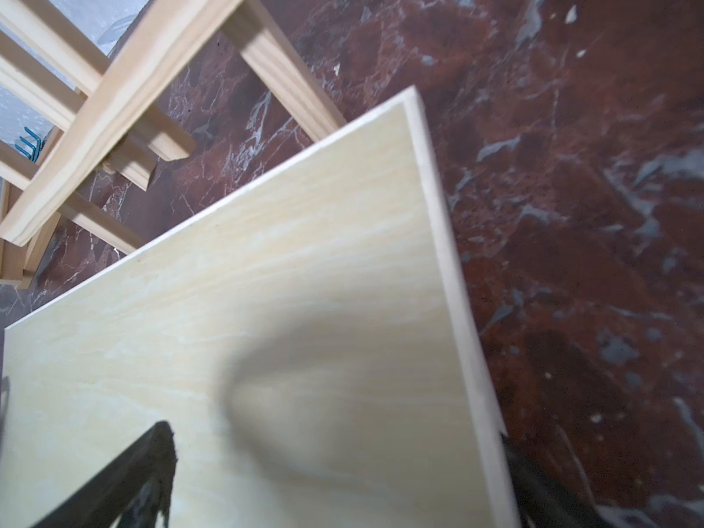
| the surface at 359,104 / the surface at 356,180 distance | 0.062 metres. |
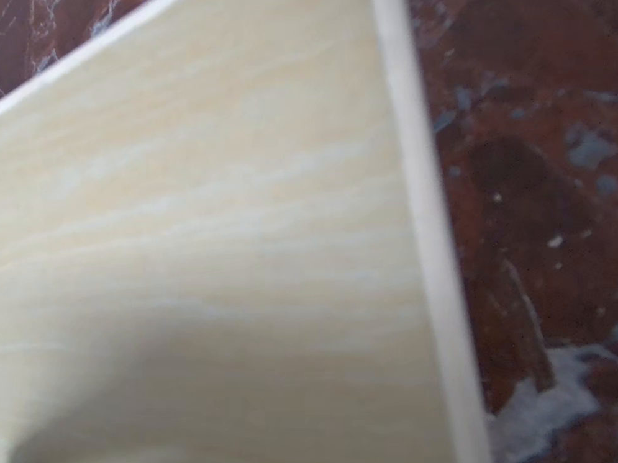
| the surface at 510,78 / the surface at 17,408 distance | 0.135 metres. |
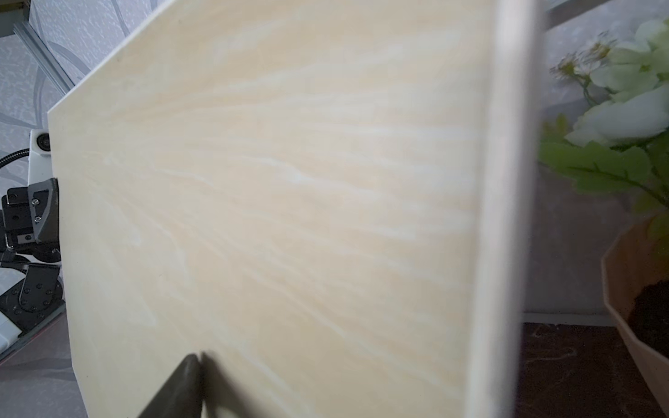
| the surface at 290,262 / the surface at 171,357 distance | 0.073 metres. |
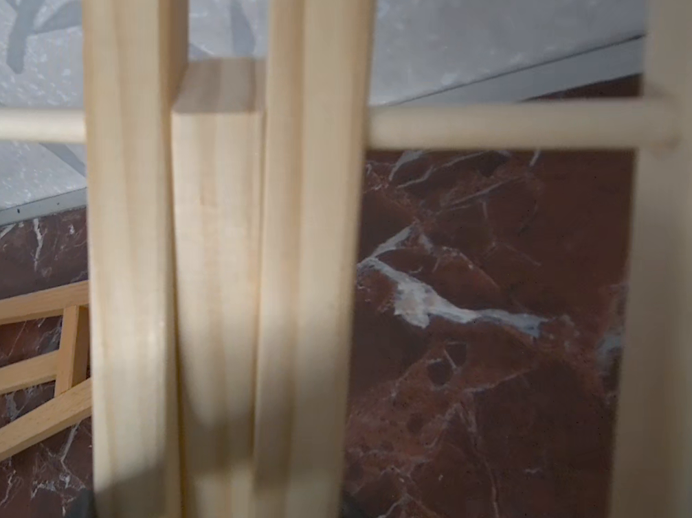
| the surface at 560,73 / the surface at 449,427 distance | 0.177 metres. |
